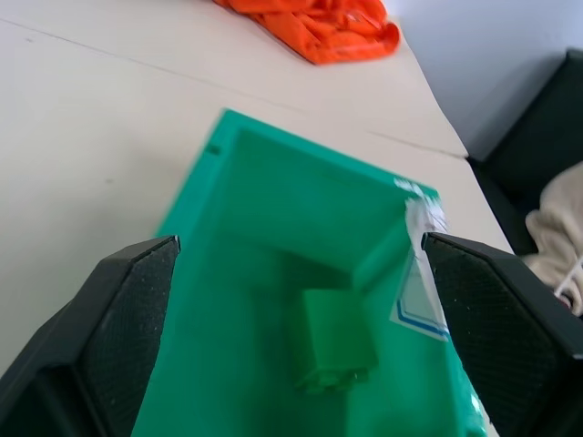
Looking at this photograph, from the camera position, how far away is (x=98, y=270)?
0.070m

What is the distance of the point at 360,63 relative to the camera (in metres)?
0.512

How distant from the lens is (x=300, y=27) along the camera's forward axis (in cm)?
43.2

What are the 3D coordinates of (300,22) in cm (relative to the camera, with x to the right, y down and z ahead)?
(1.6, -23.9, 43.6)

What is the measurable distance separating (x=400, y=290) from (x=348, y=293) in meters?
0.029

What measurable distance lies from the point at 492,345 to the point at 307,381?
0.122 m

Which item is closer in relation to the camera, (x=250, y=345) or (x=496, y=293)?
(x=496, y=293)

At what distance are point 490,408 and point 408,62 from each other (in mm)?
629

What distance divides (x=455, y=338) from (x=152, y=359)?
0.070 metres

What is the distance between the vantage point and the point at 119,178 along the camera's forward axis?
0.785 feet

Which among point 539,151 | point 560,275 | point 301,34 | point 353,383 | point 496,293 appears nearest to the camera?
point 496,293

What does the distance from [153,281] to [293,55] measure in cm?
43.5

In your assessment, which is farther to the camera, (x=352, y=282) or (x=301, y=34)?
(x=301, y=34)

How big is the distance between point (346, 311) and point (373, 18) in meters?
0.503

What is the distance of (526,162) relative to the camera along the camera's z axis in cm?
80.9

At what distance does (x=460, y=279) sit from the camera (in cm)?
8.3

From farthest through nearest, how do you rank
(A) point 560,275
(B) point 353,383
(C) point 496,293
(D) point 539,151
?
1. (D) point 539,151
2. (A) point 560,275
3. (B) point 353,383
4. (C) point 496,293

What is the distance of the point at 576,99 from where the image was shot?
751 millimetres

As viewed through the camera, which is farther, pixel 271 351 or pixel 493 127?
pixel 493 127

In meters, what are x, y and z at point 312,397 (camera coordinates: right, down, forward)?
(0.013, 0.092, 0.182)

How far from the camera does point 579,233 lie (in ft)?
1.993

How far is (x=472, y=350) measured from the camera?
7.7 cm

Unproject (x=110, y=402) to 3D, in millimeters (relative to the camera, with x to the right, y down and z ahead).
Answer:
(-30, 32, 61)
